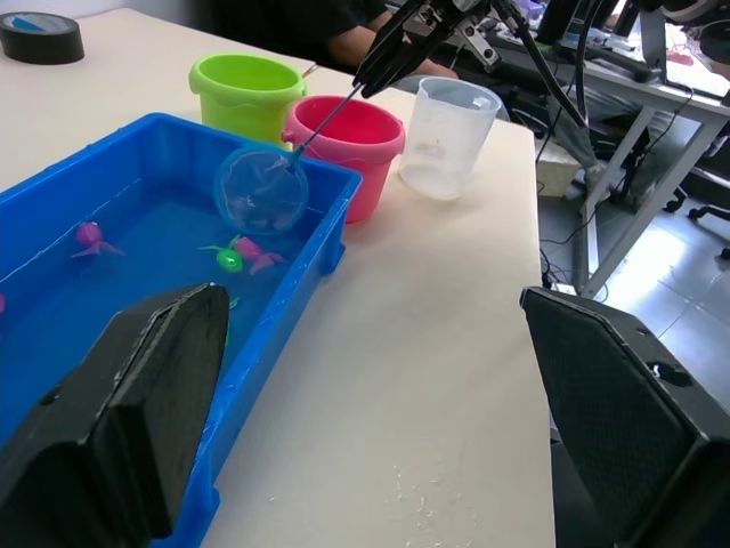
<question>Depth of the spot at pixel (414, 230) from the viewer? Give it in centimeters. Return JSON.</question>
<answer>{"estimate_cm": 42.9}</answer>
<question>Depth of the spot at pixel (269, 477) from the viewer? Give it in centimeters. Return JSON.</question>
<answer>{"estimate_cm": 22.5}</answer>
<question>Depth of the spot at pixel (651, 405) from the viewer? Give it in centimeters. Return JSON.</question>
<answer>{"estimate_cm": 6.2}</answer>
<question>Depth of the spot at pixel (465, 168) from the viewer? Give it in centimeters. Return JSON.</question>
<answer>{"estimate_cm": 47.0}</answer>
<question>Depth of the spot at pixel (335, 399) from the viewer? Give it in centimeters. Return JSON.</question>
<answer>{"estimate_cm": 26.9}</answer>
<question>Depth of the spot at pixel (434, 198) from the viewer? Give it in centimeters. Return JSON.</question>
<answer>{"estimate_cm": 48.2}</answer>
